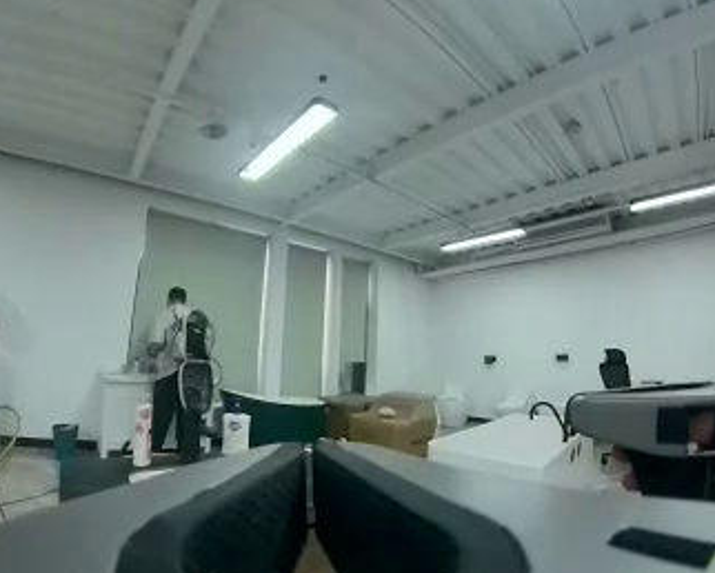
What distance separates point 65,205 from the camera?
2353 millimetres

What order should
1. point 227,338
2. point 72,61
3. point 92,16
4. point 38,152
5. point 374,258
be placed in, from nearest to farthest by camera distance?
point 92,16 < point 72,61 < point 38,152 < point 227,338 < point 374,258

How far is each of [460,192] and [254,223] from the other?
2402mm

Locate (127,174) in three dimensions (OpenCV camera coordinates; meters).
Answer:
(-2.178, -1.081, 2.631)

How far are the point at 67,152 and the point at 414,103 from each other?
120.28 inches

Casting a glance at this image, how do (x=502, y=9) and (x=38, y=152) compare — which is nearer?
(x=502, y=9)

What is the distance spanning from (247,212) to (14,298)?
8.643 ft

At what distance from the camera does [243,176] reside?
100.93 inches

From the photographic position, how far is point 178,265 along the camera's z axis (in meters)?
3.171

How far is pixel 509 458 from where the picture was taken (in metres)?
1.564

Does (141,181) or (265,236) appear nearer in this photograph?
(141,181)

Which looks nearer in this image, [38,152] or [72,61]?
[72,61]

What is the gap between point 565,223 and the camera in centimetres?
403.1

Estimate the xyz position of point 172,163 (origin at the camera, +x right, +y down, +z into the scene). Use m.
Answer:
(-1.776, -1.208, 2.801)

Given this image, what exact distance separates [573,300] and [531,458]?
344.8 centimetres

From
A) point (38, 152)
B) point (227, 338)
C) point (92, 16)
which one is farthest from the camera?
point (227, 338)

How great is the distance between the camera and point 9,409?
1786 millimetres

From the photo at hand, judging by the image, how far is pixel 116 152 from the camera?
250.7 centimetres

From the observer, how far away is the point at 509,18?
4.819 ft

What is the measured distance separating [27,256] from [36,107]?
4.298 feet

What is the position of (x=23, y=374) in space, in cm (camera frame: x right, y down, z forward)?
(-278.7, 81.0, 196.4)

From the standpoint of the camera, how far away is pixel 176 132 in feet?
7.675

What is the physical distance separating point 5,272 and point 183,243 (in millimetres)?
1767
